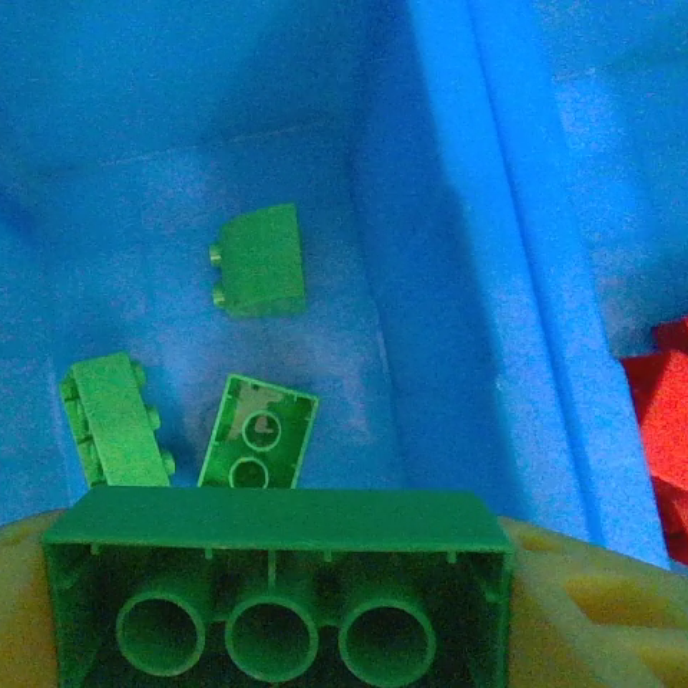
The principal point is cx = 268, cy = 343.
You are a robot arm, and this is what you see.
### Give the position of the red bricks in the camera frame (x right, y down, z forward), in cm.
(10.5, 2.2, 13.9)

